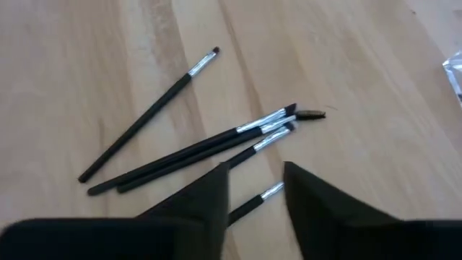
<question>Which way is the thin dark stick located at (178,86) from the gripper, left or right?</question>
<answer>Compared with the jaws, the thin dark stick located at (178,86) is off to the left.</answer>
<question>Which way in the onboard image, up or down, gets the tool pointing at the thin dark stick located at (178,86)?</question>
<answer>In the wrist camera image, pointing straight at the thin dark stick located at (178,86) requires the gripper to move up.</answer>
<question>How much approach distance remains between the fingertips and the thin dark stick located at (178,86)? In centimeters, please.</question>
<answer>In the gripper's forward direction, the gap from the tips to the thin dark stick located at (178,86) measures 8.0 cm.</answer>
